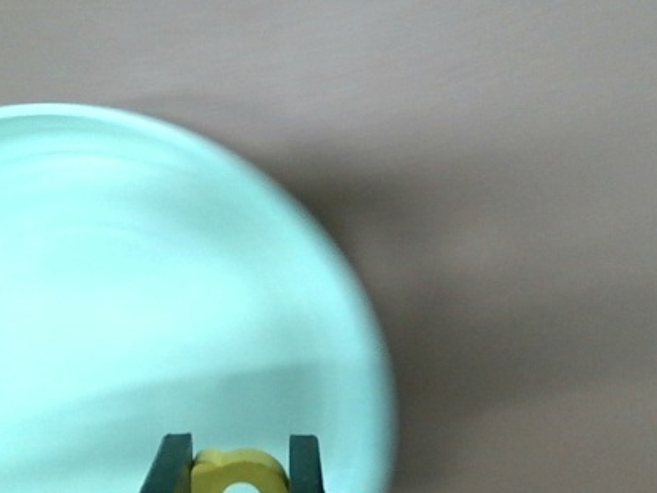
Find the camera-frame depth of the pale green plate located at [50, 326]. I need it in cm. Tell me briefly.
Looks like 20.0 centimeters.

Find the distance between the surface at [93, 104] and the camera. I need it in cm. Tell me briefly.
The camera is 19.4 centimeters from the surface at [93, 104].

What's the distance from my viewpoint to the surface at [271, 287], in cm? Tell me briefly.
Approximately 19.4 centimeters.

